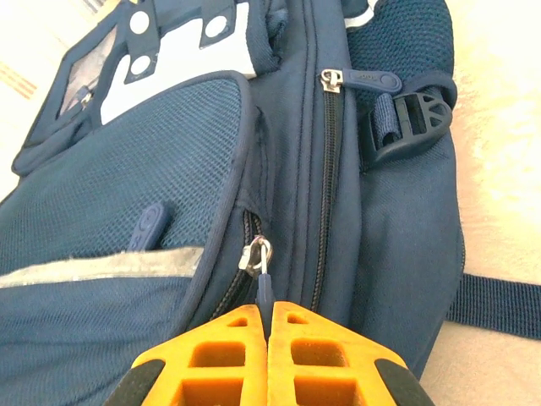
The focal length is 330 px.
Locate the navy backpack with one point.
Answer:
[169,161]

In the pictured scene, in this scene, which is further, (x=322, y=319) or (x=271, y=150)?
(x=271, y=150)

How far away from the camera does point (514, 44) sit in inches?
8.20

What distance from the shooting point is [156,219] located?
10.2 cm

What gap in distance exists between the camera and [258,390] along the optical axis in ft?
0.179

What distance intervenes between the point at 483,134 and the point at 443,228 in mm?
83

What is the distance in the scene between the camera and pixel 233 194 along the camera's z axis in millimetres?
98

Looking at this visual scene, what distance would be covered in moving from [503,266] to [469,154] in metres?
0.067

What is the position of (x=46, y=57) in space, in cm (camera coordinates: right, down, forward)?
(-43.3, -27.9, 62.8)

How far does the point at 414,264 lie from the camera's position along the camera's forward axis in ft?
0.446

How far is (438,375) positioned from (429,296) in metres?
0.040

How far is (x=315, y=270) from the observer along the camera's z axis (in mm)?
116

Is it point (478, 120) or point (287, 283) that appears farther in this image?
point (478, 120)

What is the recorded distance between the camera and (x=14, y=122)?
1.806ft

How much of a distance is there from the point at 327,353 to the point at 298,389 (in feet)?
0.054

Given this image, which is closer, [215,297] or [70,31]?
[215,297]

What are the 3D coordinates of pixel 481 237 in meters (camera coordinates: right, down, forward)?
(0.106, 0.018, 0.166)

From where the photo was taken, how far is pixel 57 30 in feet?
2.077
